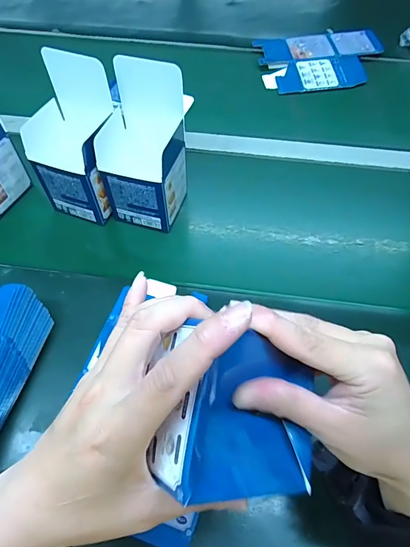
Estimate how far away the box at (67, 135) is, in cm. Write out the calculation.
Edges: (68, 51), (65, 213)
Actual size ≈ 20.3 cm
Size in the image = √((68 − 65)² + (213 − 51)²) = 162 px
Focal length ≈ 360 px
Depth = focal length × actual size / size in the image = 360 × 20.3 / 162 = 45.1 cm
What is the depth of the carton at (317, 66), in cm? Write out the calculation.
Edges: (259, 64), (382, 52)
Actual size ≈ 23.5 cm
Size in the image = √((382 − 259)² + (64 − 52)²) = 124 px
Depth = focal length × actual size / size in the image = 360 × 23.5 / 124 = 68.2 cm
